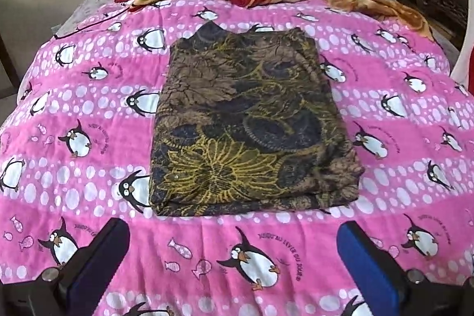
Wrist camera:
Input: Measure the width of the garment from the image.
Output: 229 mm
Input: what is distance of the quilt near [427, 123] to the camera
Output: 323 mm
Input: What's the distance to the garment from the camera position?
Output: 285 mm
